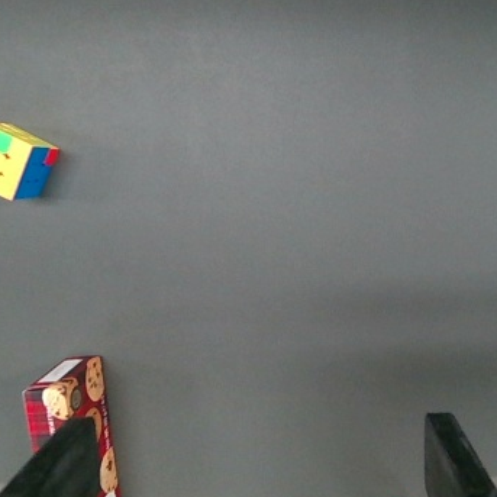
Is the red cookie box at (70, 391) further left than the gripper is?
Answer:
yes
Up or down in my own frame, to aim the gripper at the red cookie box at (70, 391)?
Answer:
down
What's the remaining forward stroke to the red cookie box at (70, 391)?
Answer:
345 millimetres
